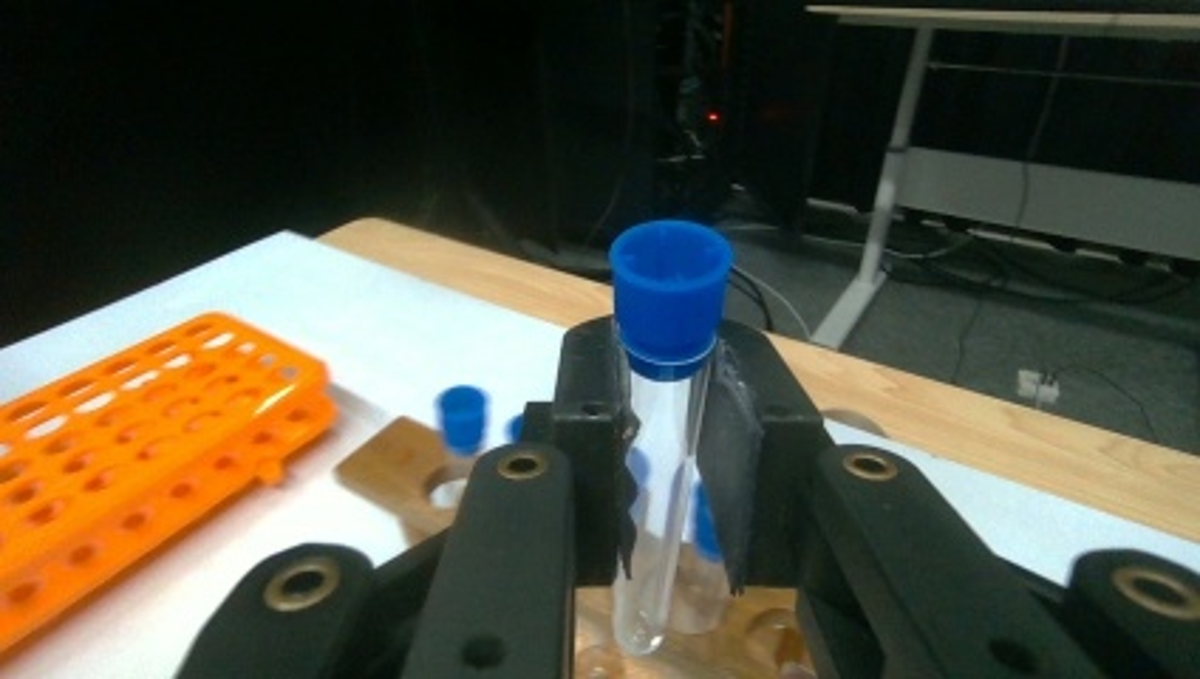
**After mirroring the image top-to-bottom, is the orange rack located at (140, 439) on the right or left side?**
left

**Suppose a fan blew on the orange rack located at (140, 439) from the side that faces the centre of the picture. Which way would it get pushed, left or right?**
left

